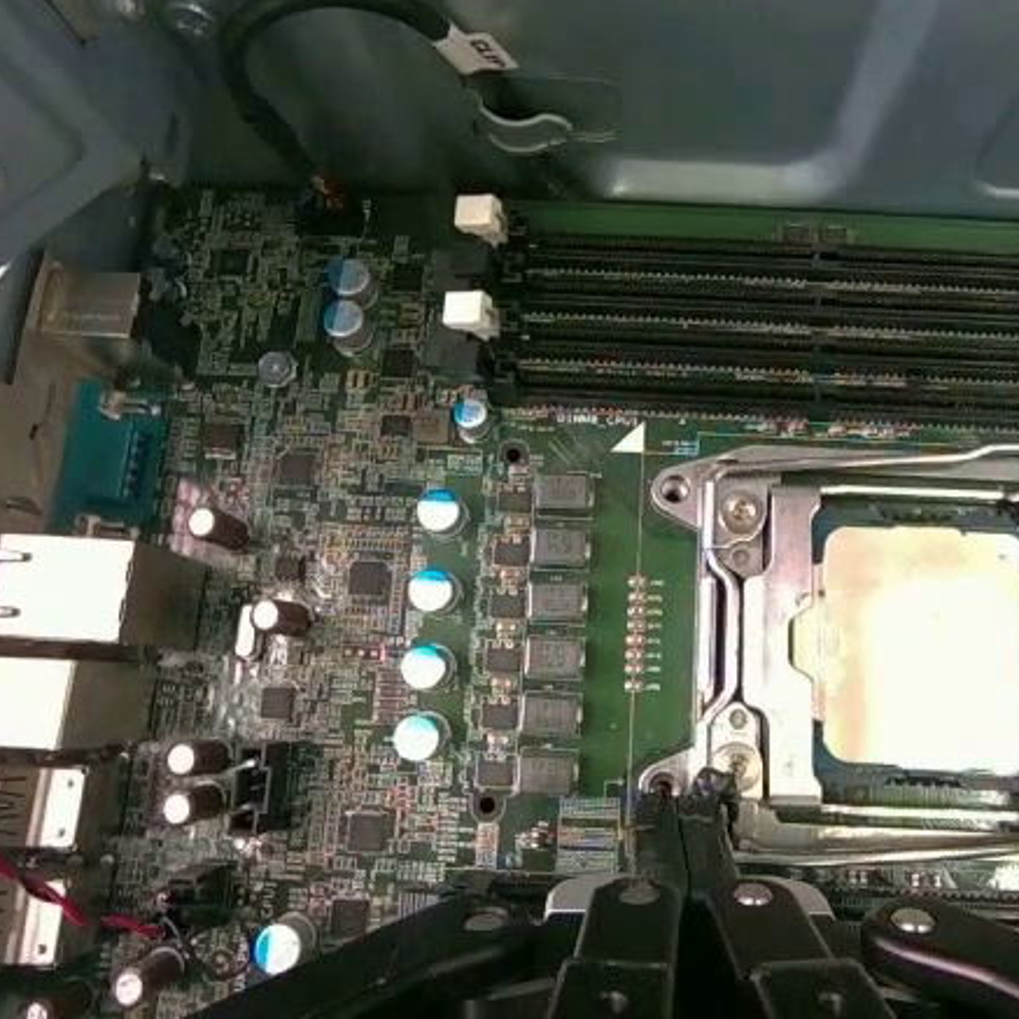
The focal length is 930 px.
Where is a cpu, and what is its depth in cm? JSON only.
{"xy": [924, 637], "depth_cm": 16.9}
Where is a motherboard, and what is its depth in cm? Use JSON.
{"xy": [346, 602], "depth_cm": 17.9}
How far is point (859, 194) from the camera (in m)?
0.196
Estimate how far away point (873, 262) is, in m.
0.191
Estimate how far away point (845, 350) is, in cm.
18.8
